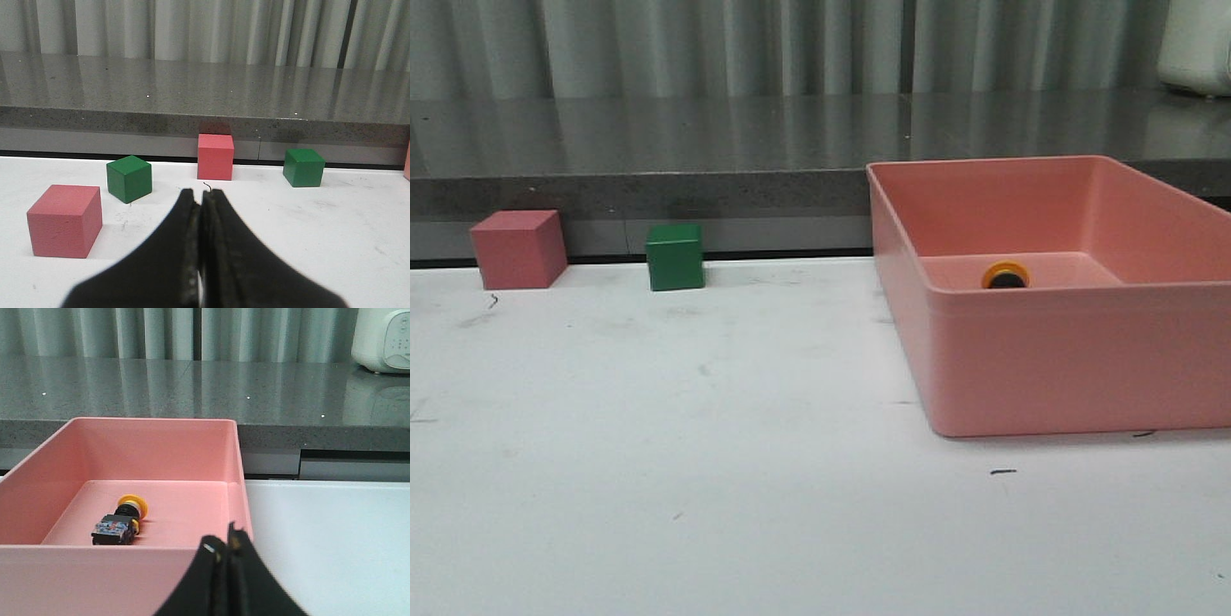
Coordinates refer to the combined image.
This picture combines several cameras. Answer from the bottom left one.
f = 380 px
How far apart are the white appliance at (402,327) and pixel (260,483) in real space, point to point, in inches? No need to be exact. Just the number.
23
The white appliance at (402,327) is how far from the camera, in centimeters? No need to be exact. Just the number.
88
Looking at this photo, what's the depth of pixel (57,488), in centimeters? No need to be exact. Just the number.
50
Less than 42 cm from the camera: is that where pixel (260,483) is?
No
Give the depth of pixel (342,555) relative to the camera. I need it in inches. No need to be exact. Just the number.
17
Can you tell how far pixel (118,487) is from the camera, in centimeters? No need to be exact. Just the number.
58
